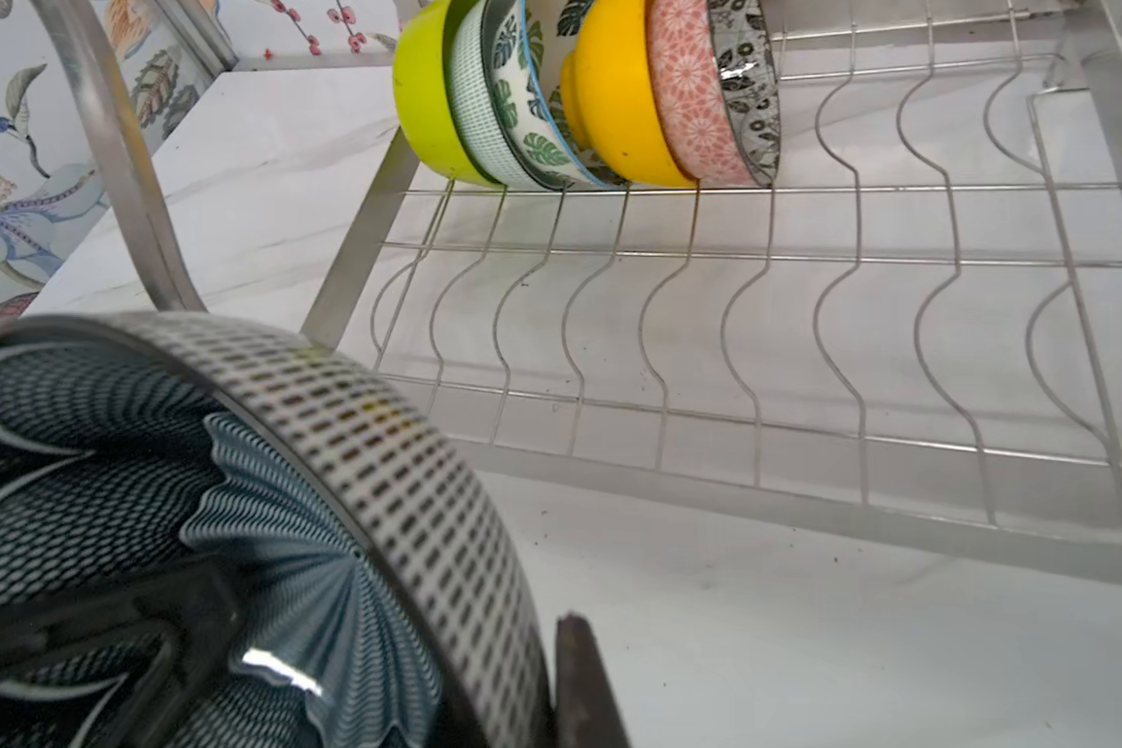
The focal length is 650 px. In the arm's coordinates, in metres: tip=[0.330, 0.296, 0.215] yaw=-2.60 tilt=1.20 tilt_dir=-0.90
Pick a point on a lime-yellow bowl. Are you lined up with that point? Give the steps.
Lime-yellow bowl: pixel (425, 42)
Going straight down, the gripper lands at: (506, 659)
Offset right in the image ≈ -0.065 m
Offset up in the image ≈ 0.294 m
Image right, in the arm's axes = (cos(yaw), sin(yaw)) = (cos(-2.60), sin(-2.60)) = (-0.857, -0.516)
Image up, in the arm's axes = (-sin(yaw), cos(yaw)) = (0.516, -0.857)
Move = offset right × image right + offset up × image up = -0.065 × (-0.857, -0.516) + 0.294 × (0.516, -0.857) = (0.207, -0.218) m
Target = tip + move = (0.330, 0.296) + (0.207, -0.218) = (0.537, 0.078) m
Distance to move = √(0.207² + (-0.218)²) = 0.301 m
Lined up (within 0.02 m)? 0.301 ≥ 0.02, so no
